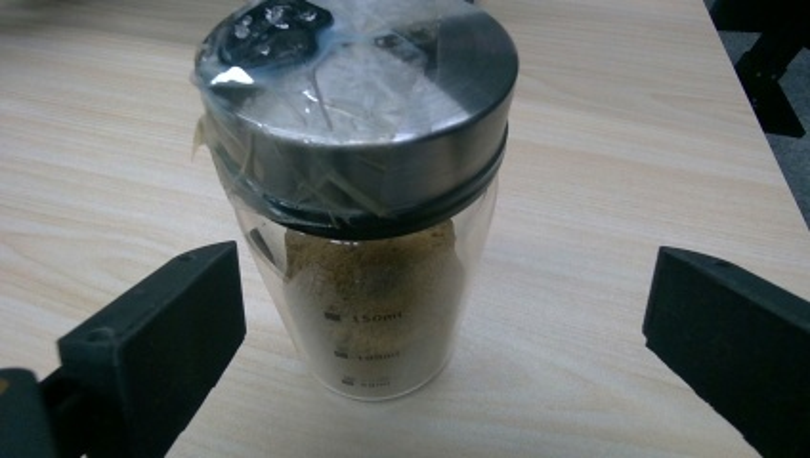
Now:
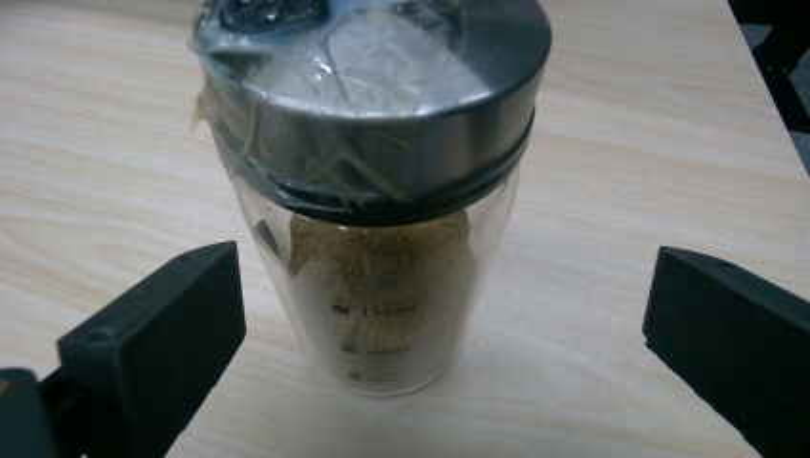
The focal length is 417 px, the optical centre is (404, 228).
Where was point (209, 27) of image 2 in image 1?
[209, 63]
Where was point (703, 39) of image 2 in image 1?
[686, 50]
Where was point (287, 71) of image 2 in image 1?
[279, 103]
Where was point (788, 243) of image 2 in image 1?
[766, 247]
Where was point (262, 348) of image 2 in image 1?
[260, 356]
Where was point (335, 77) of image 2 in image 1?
[321, 108]
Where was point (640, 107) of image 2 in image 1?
[625, 118]
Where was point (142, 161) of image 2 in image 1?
[142, 176]
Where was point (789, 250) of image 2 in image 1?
[767, 254]
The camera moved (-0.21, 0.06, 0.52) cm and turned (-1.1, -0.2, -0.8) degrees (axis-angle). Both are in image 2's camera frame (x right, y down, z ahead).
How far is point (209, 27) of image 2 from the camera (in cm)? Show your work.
In image 1: (209, 63)
Lens distortion: small
Without the rotation = (209, 63) rotated by (1.1, 0.2, 0.8) degrees = (212, 51)
Parallax in y = 51 − 27 = 24 px
Pixels from centre = 51 − 228 = -177 px
Depth = (focal length × move down − pixels from centre × move ahead) / parallax = (417 × 0.06 − (-177) × 0.52) / 24 = (25.02 − (-92.04)) / 24 = 117.06 / 24 = 4.9 cm
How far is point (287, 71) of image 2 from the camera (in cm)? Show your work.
In image 1: (279, 103)
Lens distortion: small
Without the rotation = (279, 103) rotated by (1.1, 0.2, 0.8) degrees = (282, 93)
Parallax in y = 93 − 71 = 22 px
Pixels from centre = 93 − 228 = -135 px
Depth = (focal length × move down − pixels from centre × move ahead) / parallax = (417 × 0.06 − (-135) × 0.52) / 22 = (25.02 − (-70.2)) / 22 = 95.22 / 22 = 4.3 cm
